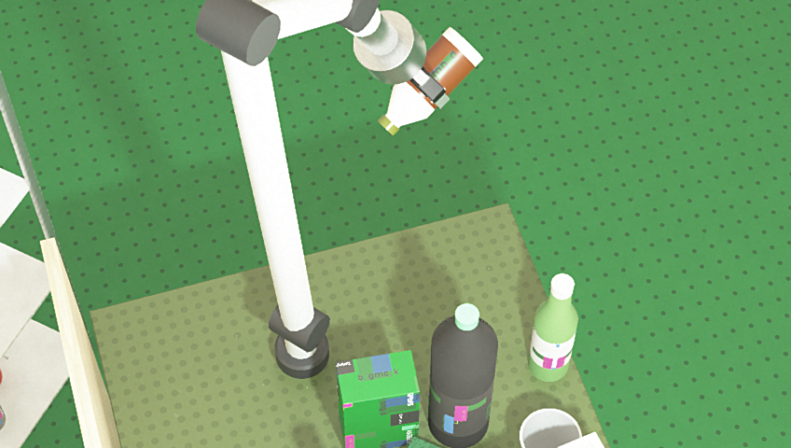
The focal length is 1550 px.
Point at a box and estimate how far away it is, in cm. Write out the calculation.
Position in the image: (378, 400)
Edges: (339, 408), (419, 396)
Size in the image = sqrt((419 - 339)**2 + (408 - 396)**2) = 81 px
Actual size ~ 10.9 cm
Depth = focal length * actual size / size in the image = 1550 * 10.9 / 81 = 208.6 cm
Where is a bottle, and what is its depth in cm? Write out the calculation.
Position in the image: (462, 378)
Edges: (430, 374), (494, 377)
Size in the image = sqrt((494 - 430)**2 + (377 - 374)**2) = 64 px
Actual size ~ 8.4 cm
Depth = focal length * actual size / size in the image = 1550 * 8.4 / 64 = 203.4 cm
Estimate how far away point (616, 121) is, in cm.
339.2
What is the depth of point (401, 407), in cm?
210.9
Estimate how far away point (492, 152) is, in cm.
334.6
